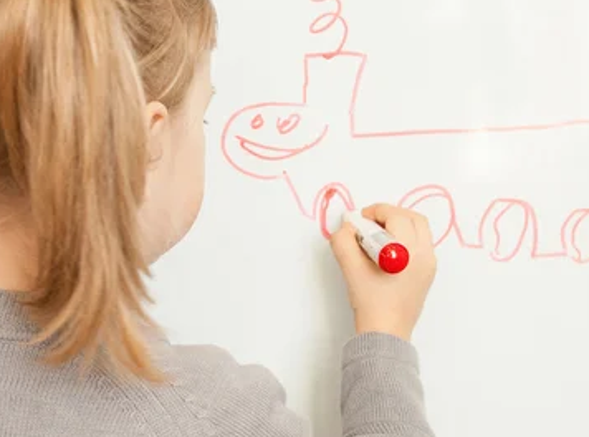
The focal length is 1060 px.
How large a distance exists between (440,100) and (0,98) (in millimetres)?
284

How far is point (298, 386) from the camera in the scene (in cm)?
68

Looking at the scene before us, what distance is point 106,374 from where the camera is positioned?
52 cm

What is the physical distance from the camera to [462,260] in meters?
0.66

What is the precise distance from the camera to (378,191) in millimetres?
655

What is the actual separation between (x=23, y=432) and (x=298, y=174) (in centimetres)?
24

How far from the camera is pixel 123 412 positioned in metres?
0.51

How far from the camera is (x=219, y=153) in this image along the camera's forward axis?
0.66 metres

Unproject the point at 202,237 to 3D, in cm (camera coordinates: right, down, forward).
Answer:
(-6, 1, 67)

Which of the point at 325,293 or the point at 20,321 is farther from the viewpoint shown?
the point at 325,293

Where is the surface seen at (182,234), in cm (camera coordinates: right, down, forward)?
(-6, 1, 58)

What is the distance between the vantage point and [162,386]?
52cm

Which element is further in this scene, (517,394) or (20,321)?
(517,394)

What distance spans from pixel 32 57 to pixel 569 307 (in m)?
0.37

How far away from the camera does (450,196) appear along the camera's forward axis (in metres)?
0.65

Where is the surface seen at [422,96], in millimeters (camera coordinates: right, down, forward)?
(78, -74, 648)

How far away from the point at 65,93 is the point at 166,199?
117mm

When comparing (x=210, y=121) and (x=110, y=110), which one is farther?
(x=210, y=121)

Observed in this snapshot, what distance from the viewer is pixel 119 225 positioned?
48 cm

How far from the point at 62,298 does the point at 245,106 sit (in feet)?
0.72

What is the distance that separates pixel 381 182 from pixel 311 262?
66 mm
